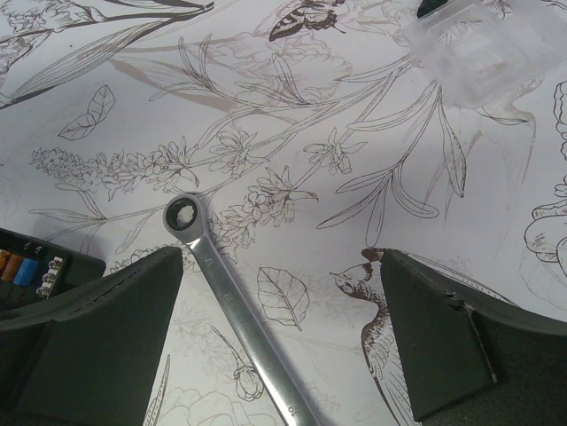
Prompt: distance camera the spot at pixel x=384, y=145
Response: Maybe 254 mm.

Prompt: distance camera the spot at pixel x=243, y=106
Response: Maybe 291 mm.

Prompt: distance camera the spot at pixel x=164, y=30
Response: Maybe 338 mm.

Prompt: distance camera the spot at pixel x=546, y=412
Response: Maybe 61 mm.

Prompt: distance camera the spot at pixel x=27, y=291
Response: Maybe 250 mm.

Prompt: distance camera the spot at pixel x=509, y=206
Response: Maybe 223 mm.

